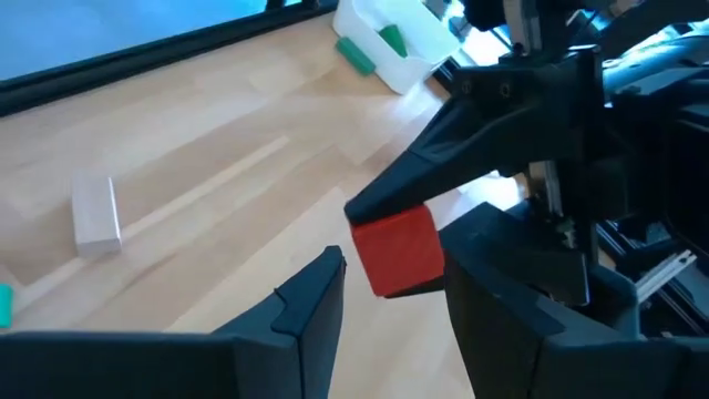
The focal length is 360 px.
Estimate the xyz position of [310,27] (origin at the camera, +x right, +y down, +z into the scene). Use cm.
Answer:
(-8.0, -29.9, 60.6)

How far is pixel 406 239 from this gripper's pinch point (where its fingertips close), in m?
0.023

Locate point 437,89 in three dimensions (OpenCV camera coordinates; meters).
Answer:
(0.156, -0.225, 0.706)

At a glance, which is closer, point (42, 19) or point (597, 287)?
point (597, 287)

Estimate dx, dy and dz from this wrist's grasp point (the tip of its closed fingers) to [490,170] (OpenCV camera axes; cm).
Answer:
(3.8, -3.1, 2.1)

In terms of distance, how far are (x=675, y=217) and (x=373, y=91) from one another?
52.2 centimetres

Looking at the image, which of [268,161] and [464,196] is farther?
[464,196]

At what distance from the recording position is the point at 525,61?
12.9cm

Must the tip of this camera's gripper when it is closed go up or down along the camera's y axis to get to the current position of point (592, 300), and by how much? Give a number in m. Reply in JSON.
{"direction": "down", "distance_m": 0.025}

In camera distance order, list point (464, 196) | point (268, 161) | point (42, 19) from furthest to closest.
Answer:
point (42, 19) > point (464, 196) > point (268, 161)

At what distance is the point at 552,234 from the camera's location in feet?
0.501

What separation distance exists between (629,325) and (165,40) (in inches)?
20.30

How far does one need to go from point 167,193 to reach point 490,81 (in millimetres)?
330

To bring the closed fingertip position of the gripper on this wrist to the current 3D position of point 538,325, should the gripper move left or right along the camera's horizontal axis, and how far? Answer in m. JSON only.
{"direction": "right", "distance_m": 0.021}

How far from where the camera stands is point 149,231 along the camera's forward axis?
33.4 cm

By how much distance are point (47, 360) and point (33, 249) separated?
13.41 inches

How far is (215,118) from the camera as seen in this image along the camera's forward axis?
42.8 cm

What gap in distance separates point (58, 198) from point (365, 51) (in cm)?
47.7

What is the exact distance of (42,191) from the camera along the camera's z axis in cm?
30.8

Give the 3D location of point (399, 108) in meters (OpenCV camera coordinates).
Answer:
(0.071, -0.164, 0.618)

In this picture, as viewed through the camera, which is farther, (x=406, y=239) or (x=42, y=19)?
(x=42, y=19)

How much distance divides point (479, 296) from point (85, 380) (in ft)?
0.223

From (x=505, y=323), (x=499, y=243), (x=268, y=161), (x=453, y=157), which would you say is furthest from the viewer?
(x=268, y=161)

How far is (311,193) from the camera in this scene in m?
0.443

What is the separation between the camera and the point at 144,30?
4.654ft

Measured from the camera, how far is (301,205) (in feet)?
1.404

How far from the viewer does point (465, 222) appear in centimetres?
17.2
